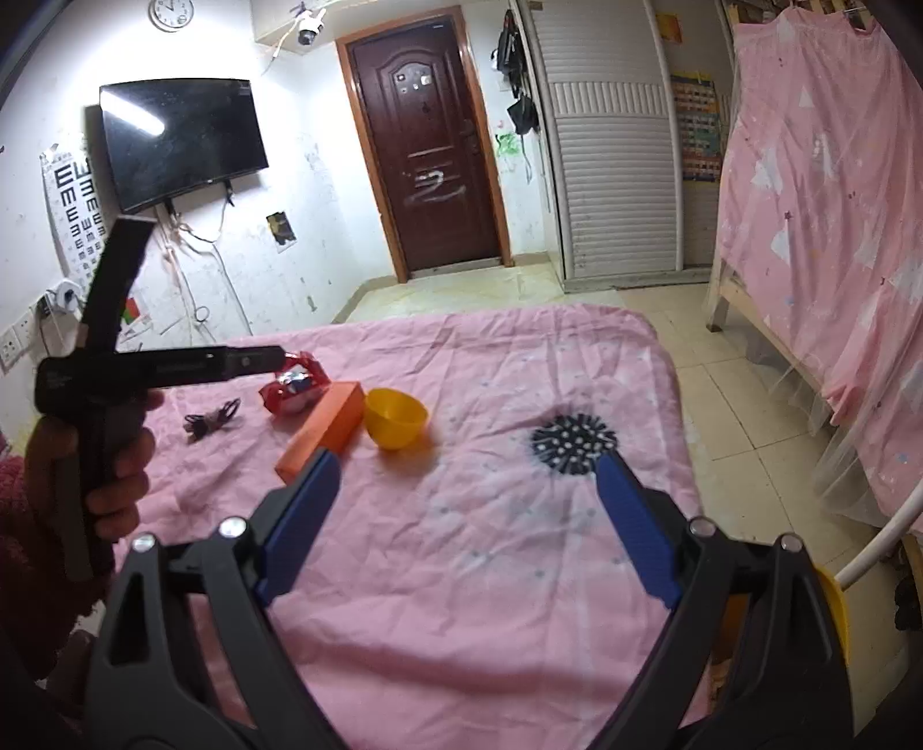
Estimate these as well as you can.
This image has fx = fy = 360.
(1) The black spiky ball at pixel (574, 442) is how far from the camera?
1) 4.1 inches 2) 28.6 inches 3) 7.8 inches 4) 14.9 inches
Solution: 3
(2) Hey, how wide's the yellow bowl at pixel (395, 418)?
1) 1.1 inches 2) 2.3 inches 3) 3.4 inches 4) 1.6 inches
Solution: 4
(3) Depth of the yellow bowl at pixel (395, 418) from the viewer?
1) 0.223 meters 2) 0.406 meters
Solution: 1
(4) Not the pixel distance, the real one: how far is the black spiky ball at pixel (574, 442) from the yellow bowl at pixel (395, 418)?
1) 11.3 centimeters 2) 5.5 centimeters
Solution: 1
